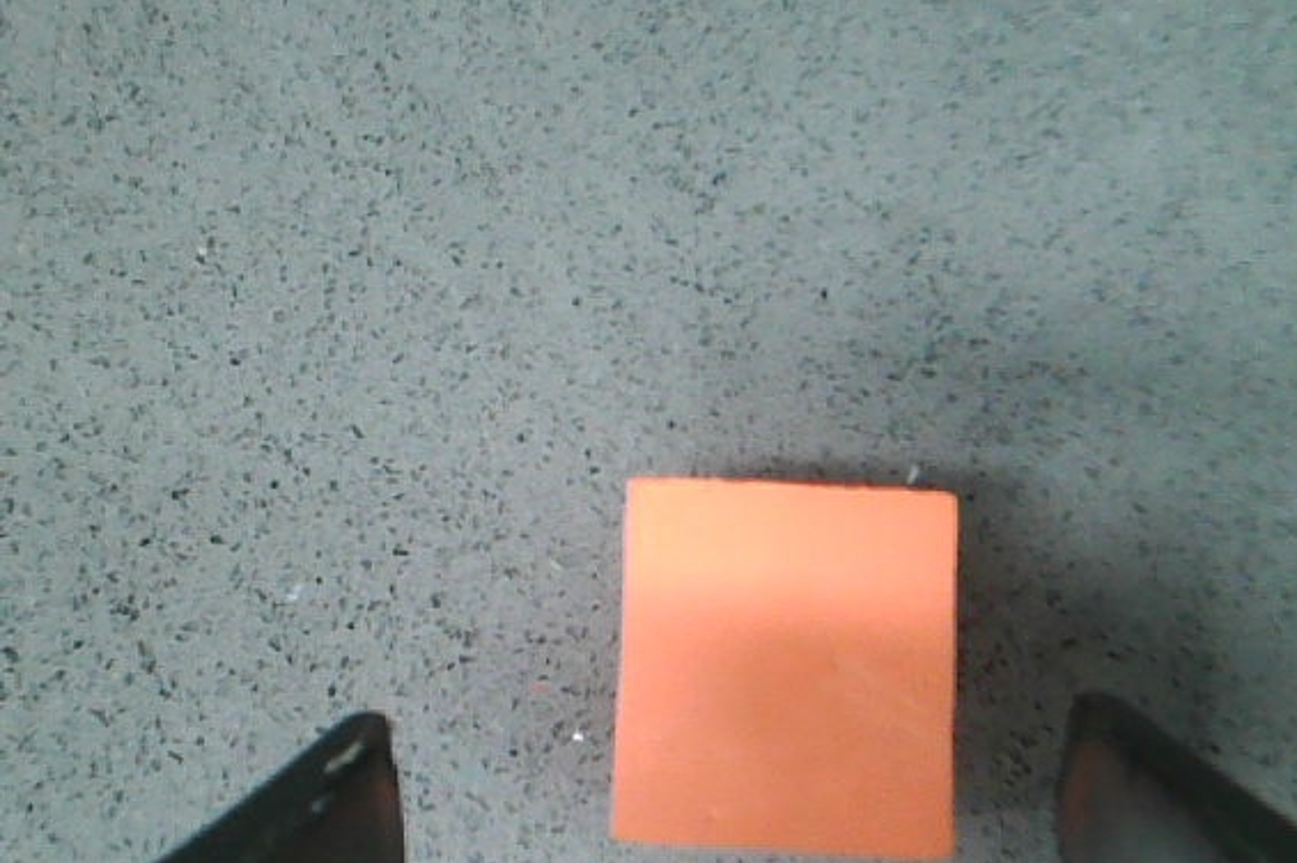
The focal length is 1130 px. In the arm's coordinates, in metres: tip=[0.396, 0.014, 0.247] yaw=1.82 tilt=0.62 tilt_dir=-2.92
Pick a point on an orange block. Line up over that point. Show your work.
Orange block: at (788, 609)
Spot straight below the gripper: (747, 788)
Gap right in the picture ≈ 0.008 m
Gap up in the picture ≈ 0.030 m
Picture right, in the arm's axes = (cos(yaw), sin(yaw)) = (cos(1.82), sin(1.82)) = (-0.247, 0.969)
Picture up, in the arm's axes = (-sin(yaw), cos(yaw)) = (-0.969, -0.247)
Move = gap right · picture right + gap up · picture up = 0.008 · (-0.247, 0.969) + 0.030 · (-0.969, -0.247) = (-0.031, 0.000) m
Target = tip + move = (0.396, 0.014) + (-0.031, 0.000) = (0.365, 0.014) m
Distance to move = √((-0.031)² + 0.000²) = 0.031 m
Lined up to begin with (within 0.02 m)? 0.031 ≥ 0.02, so no
